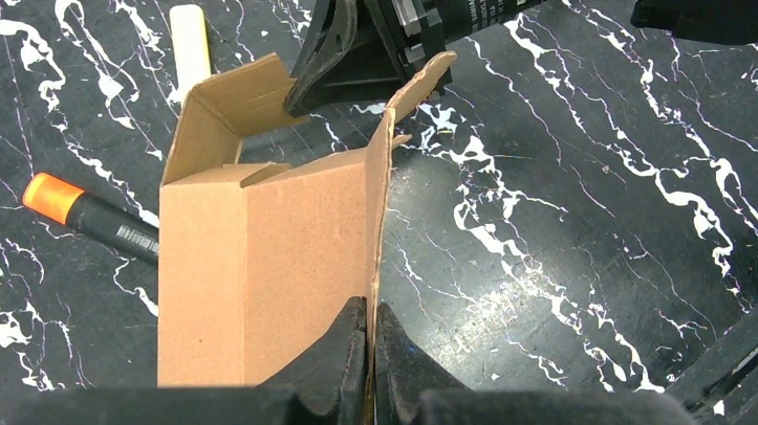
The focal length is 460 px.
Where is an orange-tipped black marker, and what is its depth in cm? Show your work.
Location: (56, 198)
Endpoints: (87, 234), (103, 200)
Span in pixels = √((103 − 87)² + (234 − 200)²) = 38 px
Actual span ≈ 2.6 cm
Distance = focal length × actual span / span in pixels = 460 × 2.6 / 38 = 31.5 cm
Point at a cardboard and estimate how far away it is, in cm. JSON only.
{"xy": [272, 227], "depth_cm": 20.3}
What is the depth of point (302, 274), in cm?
19.3
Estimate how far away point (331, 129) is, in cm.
34.6
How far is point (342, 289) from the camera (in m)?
0.181
